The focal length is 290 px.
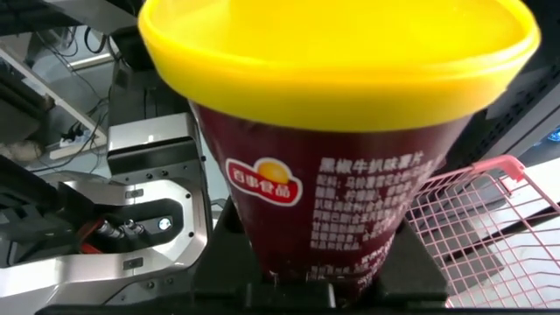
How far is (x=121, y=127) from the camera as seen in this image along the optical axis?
0.457 meters

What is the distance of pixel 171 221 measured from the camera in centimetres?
40.2

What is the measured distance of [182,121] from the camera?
0.464m
